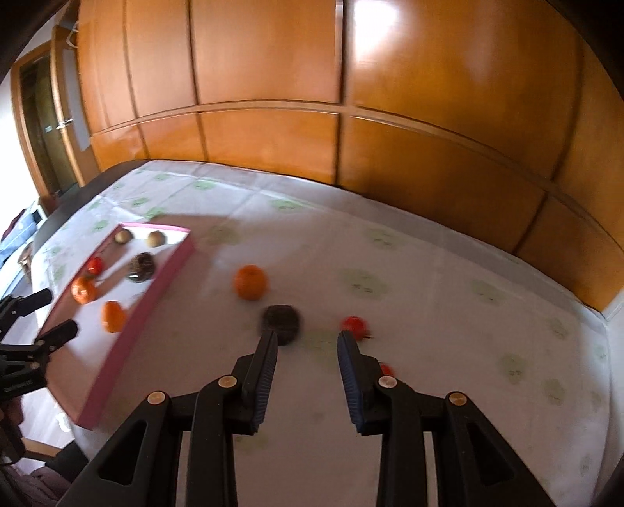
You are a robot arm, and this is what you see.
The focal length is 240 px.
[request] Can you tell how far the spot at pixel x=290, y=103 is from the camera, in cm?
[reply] 36.6cm
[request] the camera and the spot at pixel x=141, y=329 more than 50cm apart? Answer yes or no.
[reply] No
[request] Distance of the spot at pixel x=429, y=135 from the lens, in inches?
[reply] 11.7in
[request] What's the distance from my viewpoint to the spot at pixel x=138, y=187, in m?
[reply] 0.492m
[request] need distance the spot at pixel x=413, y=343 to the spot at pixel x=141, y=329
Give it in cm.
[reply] 31.3cm
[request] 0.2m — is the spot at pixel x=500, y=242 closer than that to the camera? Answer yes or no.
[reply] No
